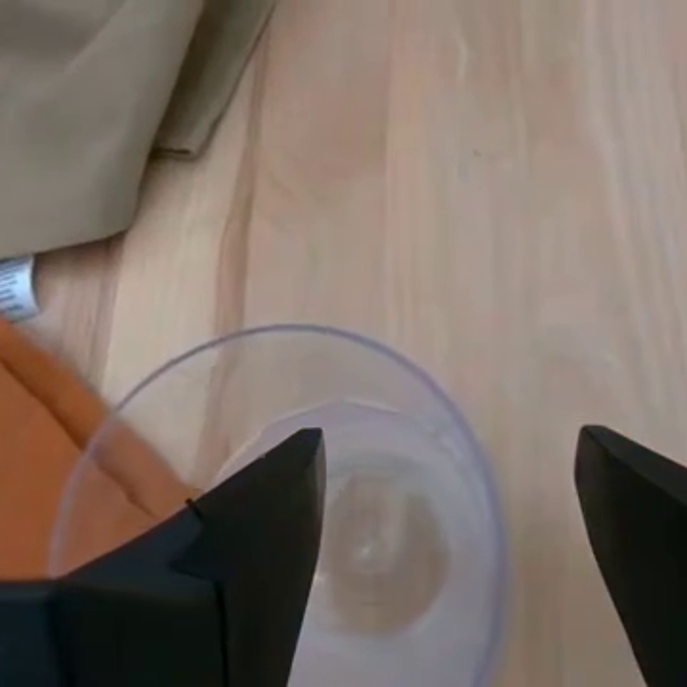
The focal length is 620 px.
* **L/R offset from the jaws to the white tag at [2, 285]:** Left by 14.8 cm
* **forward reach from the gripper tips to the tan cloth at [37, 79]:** 15.5 cm
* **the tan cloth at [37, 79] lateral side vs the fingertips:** Left
